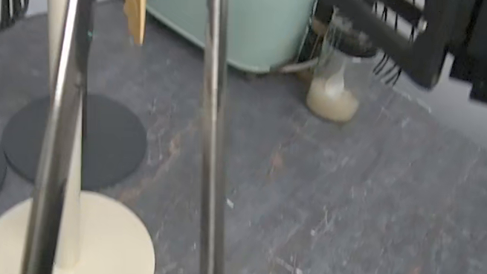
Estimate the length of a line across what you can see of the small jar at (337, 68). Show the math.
Actual size ≈ 6.4 cm
Edges: (317, 62), (370, 78)
Size in pixels = √((370 − 317)² + (78 − 62)²) = 55 px
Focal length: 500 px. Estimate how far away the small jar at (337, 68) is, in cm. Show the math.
Depth = focal length × actual size ÷ size in pixels = 500 × 6.4 ÷ 55 = 58.2 cm
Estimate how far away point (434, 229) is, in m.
0.503
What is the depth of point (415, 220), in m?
0.510
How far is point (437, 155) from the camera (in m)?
0.597
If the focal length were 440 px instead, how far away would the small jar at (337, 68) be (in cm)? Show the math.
Depth = focal length × actual size ÷ size in pixels = 440 × 6.4 ÷ 55 = 51.2 cm
